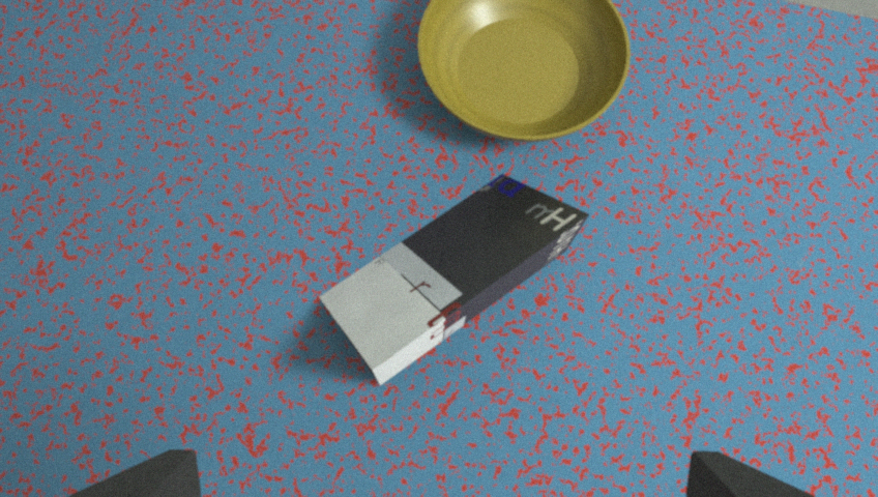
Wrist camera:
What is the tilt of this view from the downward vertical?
Approximately 19°
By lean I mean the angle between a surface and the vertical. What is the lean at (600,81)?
Approximately 48°
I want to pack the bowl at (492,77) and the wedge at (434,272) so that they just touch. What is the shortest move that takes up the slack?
Approximately 0.015 metres
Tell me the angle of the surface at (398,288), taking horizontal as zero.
Approximately 44°
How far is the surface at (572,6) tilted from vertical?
Approximately 45°
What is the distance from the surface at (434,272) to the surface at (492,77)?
Approximately 0.099 metres
